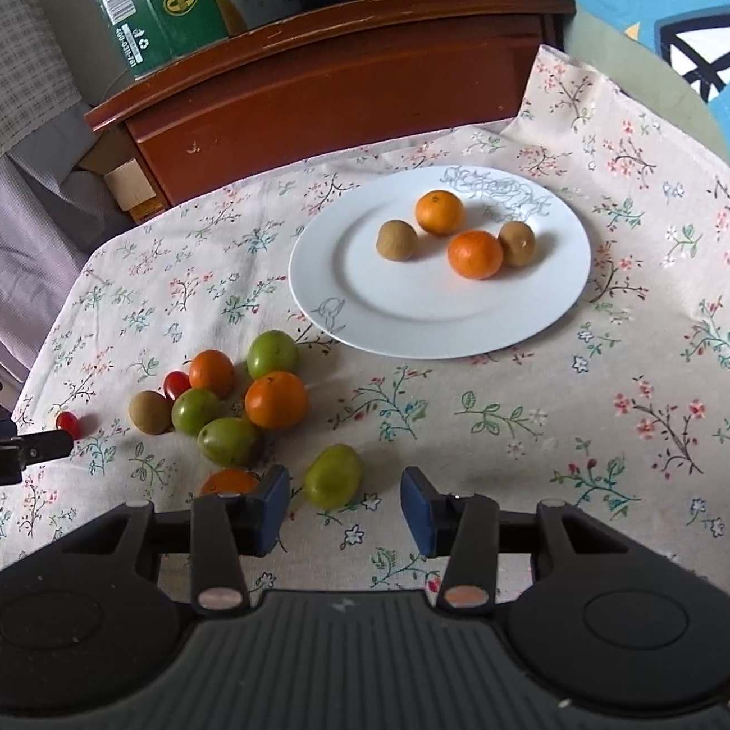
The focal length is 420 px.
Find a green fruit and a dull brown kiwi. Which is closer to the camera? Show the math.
Green fruit: at (334, 477), depth ≈ 18.0 cm
Dull brown kiwi: at (518, 239), depth ≈ 22.7 cm
Comparison: 18.0 < 22.7
Closer: green fruit
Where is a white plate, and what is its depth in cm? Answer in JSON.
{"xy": [415, 310], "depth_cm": 24.6}
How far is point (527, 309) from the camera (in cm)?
21.6
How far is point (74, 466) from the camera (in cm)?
25.5
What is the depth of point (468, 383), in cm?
20.9
